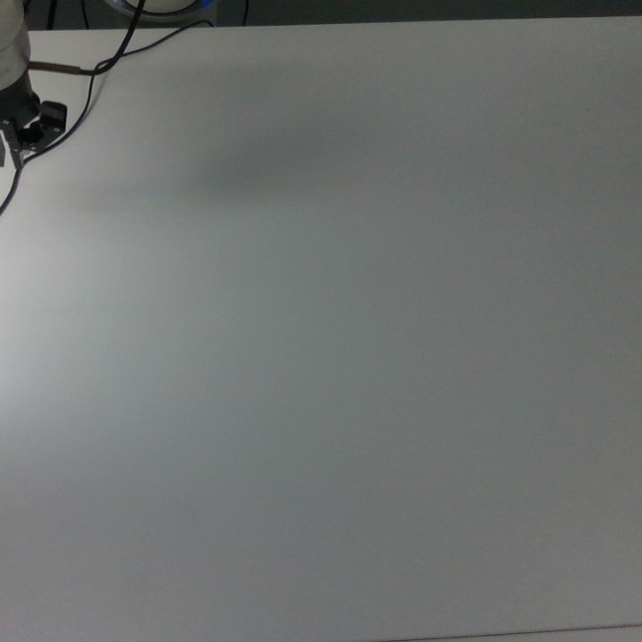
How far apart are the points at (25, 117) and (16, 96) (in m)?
0.051
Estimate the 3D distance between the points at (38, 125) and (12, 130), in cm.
4.2
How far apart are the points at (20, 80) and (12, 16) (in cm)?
8.1
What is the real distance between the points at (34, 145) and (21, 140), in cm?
1.4
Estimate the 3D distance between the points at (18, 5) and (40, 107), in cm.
14.0
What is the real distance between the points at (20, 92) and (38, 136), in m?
0.085
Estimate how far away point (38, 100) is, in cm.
73.2
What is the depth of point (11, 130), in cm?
74.1
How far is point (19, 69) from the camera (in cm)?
64.3
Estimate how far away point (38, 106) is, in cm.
73.0
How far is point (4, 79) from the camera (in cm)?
63.6
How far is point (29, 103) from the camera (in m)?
0.714
